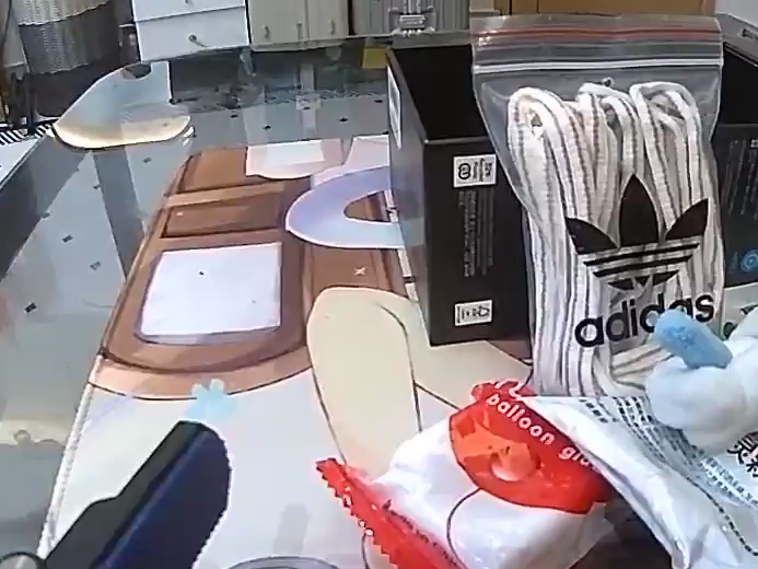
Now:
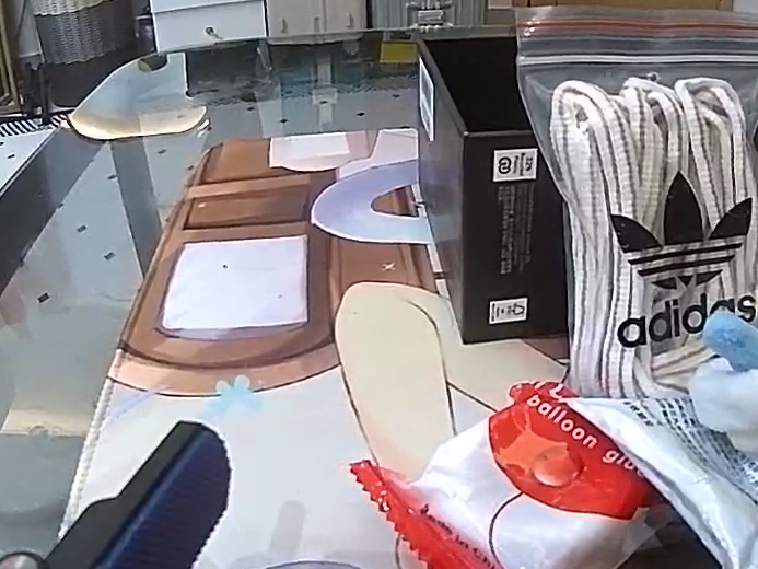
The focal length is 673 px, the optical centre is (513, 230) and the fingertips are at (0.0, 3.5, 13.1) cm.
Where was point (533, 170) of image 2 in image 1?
[492, 175]
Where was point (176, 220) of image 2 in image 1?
[155, 228]
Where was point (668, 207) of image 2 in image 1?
[624, 209]
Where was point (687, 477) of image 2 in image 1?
[640, 472]
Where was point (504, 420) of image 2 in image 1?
[464, 418]
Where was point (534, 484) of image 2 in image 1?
[492, 480]
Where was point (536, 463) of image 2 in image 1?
[494, 460]
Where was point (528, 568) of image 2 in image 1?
[485, 560]
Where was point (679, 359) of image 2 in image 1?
[638, 358]
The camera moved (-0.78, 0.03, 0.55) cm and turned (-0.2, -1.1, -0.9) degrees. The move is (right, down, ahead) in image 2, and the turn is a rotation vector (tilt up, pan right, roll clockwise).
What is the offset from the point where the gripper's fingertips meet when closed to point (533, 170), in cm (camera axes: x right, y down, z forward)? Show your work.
In image 1: (492, 175)
Lens distortion: small
With the camera's turn undone = (492, 175) rotated by (0.2, 1.1, 0.9) degrees = (506, 172)
Parallax in x = 506 - 533 = -27 px
Pixels from centre = 506 - 513 = -7 px
Depth = (focal length × move right - pixels from centre × move ahead) / parallax = (673 × (-0.78) - (-7) × 0.55) / (-27) = (-524.94 - (-3.85)) / (-27) = -521.09 / (-27) = 19.3 cm
Right of the camera = (x - centre x) × depth / focal length = (533 - 513) × 19.3 / 673 = 0.6 cm
Down from the camera = (y - centre y) × depth / focal length = (170 - 230) × 19.3 / 673 = -1.7 cm
From the fingertips = (right, down, depth) - fingertips = (0.6, -1.7, 19.3) - (0.0, 3.5, 13.1) = (0.6, -5.2, 6.2) cm
Is that point where the fingertips would close? no
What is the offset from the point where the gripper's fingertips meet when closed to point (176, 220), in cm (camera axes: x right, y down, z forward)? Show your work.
In image 1: (155, 228)
Lens distortion: too large to triangulate
Depth by eye ≈ 28.5 cm
Right of the camera ≈ -15.6 cm
Down from the camera ≈ -0.5 cm
From the fingertips = (right, down, depth) - fingertips = (-15.6, -0.5, 28.5) - (0.0, 3.5, 13.1) = (-15.6, -4.0, 15.4) cm
Is that point where the fingertips would close? no
